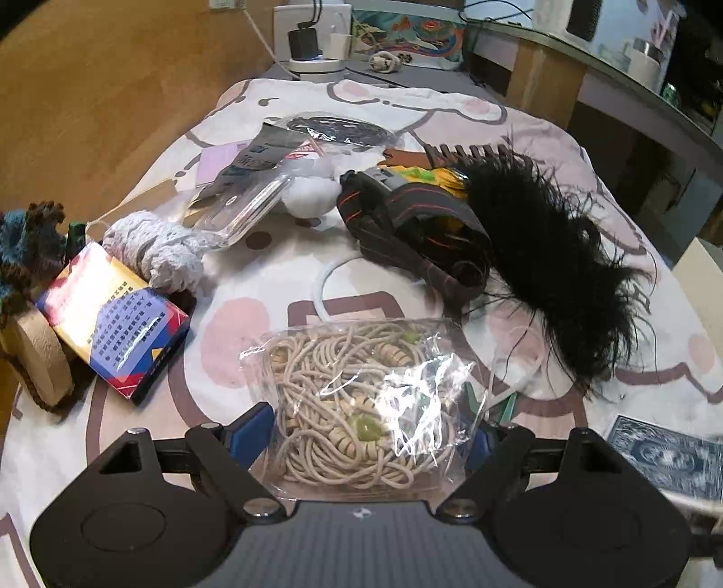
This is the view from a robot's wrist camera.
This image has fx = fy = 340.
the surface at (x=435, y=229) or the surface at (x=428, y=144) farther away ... the surface at (x=428, y=144)
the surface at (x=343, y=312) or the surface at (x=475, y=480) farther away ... the surface at (x=343, y=312)
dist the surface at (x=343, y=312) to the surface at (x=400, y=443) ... 3.6 in
